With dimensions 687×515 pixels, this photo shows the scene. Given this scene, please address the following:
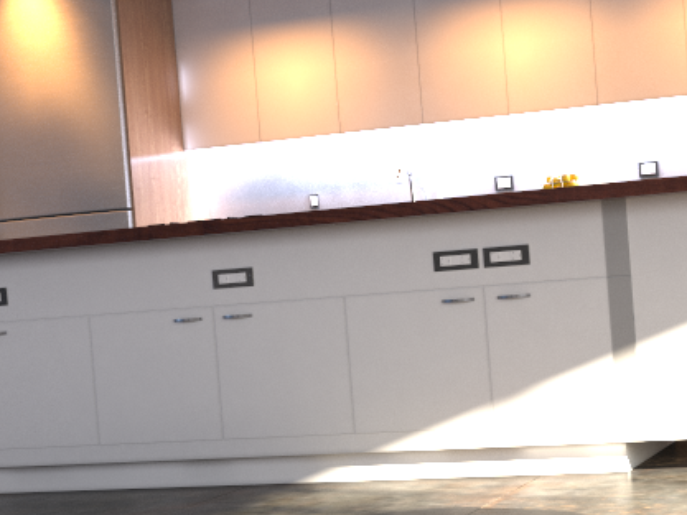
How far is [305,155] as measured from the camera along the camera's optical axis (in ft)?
27.6

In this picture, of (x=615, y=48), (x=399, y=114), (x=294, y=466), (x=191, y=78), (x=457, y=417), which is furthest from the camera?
(x=191, y=78)

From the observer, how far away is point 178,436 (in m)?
5.43

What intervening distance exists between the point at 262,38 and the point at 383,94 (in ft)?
2.59

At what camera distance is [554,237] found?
4.83m

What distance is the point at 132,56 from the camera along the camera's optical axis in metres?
8.08

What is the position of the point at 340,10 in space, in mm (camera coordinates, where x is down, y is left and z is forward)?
(-1344, 12, 8061)

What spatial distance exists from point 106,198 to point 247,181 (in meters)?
0.93

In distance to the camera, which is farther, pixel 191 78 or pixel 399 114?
pixel 191 78

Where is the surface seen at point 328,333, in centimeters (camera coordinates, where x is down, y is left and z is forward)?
(27, 5, 518)

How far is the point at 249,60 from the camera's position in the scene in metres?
8.30

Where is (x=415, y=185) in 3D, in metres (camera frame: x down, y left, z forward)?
(-0.40, -0.40, 8.14)

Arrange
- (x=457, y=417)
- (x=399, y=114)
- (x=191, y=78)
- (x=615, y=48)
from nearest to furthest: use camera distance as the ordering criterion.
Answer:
(x=457, y=417)
(x=615, y=48)
(x=399, y=114)
(x=191, y=78)

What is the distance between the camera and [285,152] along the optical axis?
8.47 meters

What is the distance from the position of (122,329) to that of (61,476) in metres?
0.65

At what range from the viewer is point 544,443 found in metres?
4.85

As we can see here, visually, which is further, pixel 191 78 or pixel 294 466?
pixel 191 78

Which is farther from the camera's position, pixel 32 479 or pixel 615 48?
pixel 615 48

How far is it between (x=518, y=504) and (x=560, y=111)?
3.69 meters

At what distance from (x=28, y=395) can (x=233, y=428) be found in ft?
2.83

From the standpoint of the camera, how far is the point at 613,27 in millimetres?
7427

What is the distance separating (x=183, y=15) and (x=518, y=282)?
4.13 metres

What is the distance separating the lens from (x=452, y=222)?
4981mm
